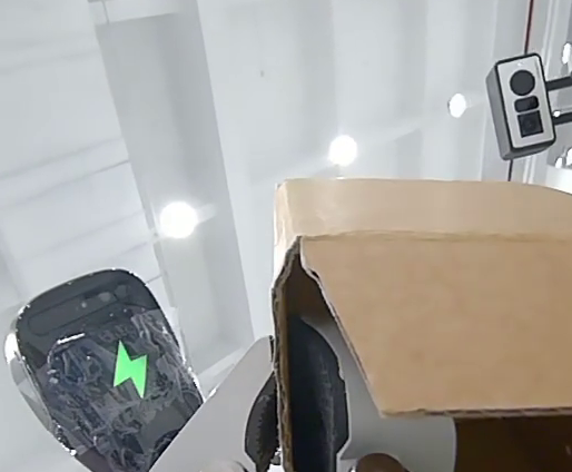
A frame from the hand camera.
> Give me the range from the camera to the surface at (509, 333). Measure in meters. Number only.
0.08
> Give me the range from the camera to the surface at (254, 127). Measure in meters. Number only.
4.94
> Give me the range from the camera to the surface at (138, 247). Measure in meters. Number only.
4.29
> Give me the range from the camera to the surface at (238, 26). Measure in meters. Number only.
4.76
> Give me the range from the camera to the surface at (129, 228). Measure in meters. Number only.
4.24
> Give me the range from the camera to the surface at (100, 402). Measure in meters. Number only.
0.50
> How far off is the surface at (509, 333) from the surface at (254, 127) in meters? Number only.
4.95
